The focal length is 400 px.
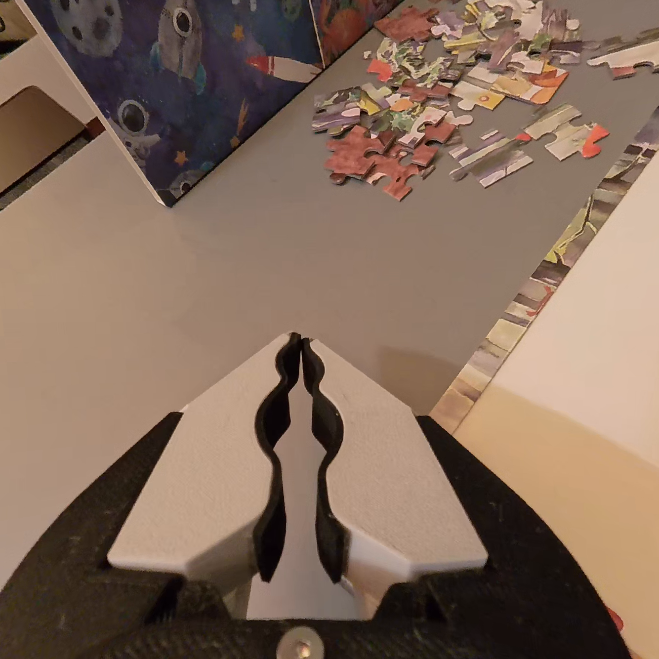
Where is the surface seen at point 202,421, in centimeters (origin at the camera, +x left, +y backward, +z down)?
(3.0, -9.0, 2.3)

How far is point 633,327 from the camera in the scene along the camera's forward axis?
0.188 meters

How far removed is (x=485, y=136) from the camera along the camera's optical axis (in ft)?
0.843

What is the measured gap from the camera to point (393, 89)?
28.4 cm

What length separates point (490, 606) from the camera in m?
0.055

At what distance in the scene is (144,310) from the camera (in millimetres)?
227

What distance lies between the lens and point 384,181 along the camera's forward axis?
250mm

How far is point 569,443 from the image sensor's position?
0.166 metres

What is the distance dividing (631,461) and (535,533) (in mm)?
127

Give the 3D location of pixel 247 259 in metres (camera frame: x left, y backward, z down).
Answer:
(0.049, -0.236, -0.038)

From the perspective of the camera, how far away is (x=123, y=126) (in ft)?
0.737

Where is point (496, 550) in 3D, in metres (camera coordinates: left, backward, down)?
(-0.028, -0.064, 0.038)

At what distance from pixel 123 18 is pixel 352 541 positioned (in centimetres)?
25.3

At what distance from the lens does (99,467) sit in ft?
0.604

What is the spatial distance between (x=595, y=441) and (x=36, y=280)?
317mm

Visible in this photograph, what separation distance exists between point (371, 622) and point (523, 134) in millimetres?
273
